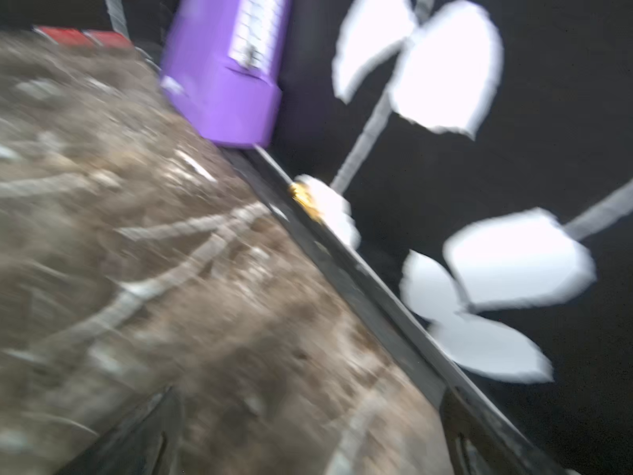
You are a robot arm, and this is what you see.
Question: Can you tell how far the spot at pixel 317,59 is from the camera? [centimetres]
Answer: Roughly 25.6 cm.

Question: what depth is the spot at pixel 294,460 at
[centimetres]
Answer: 14.7 cm, roughly.

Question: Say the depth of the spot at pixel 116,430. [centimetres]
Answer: About 6.7 cm from the camera.

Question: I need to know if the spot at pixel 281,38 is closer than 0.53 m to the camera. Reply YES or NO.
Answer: YES

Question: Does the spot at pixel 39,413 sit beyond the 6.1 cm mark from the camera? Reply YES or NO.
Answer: YES

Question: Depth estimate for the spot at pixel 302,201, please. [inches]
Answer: I'd say 10.9 in.

